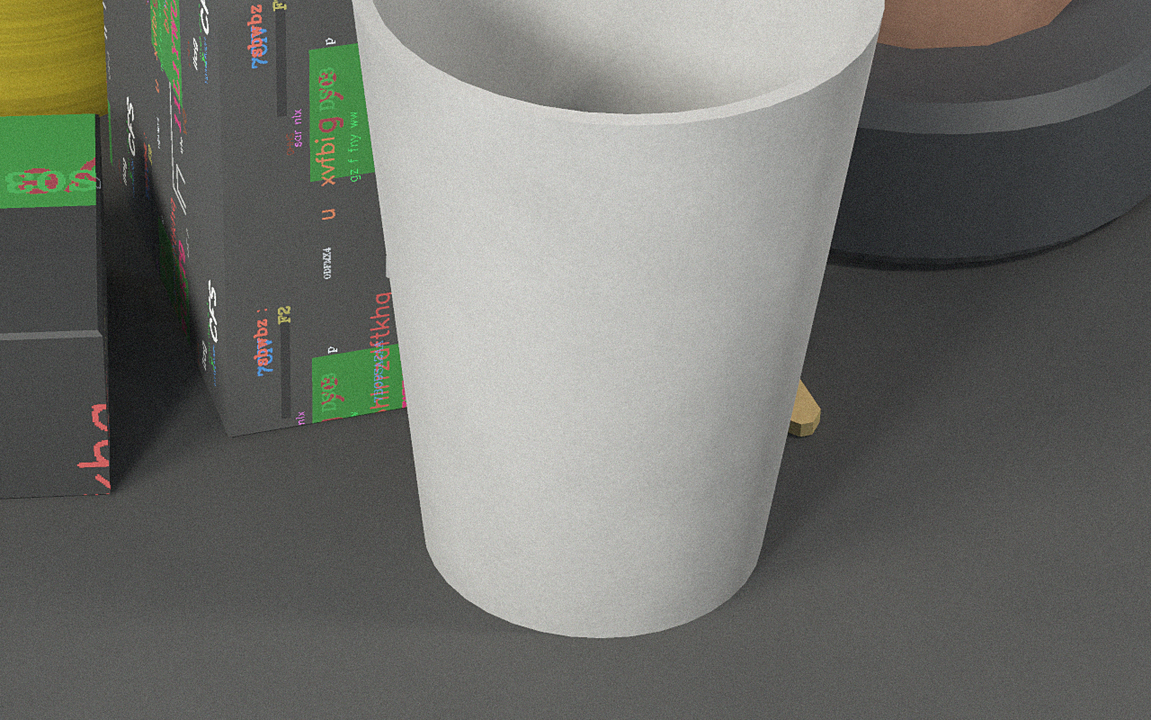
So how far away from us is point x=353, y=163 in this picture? 24.9 inches
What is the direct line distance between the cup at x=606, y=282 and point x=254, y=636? 3.7 inches
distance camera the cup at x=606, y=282 22.3 inches
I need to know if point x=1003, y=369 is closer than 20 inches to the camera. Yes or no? no
